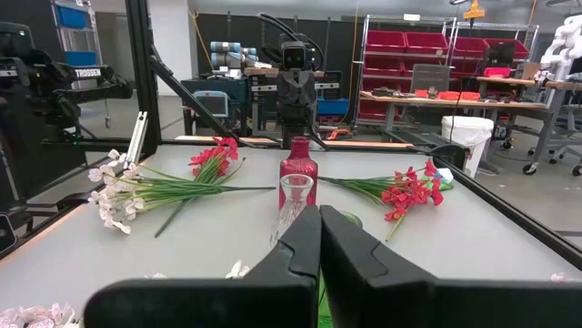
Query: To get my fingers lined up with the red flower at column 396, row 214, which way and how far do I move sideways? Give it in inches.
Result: 6.2 in right.
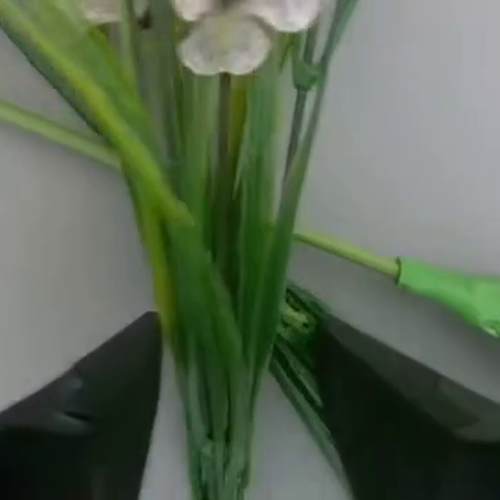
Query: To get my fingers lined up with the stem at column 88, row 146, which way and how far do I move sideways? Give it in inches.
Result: 1.5 in left.
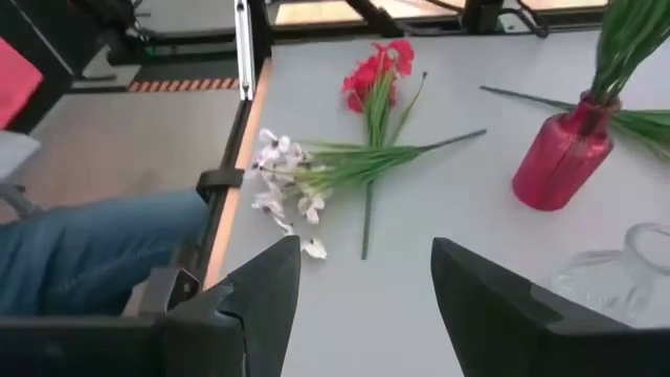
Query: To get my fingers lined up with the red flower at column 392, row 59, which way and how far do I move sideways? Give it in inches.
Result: 2.5 in right.
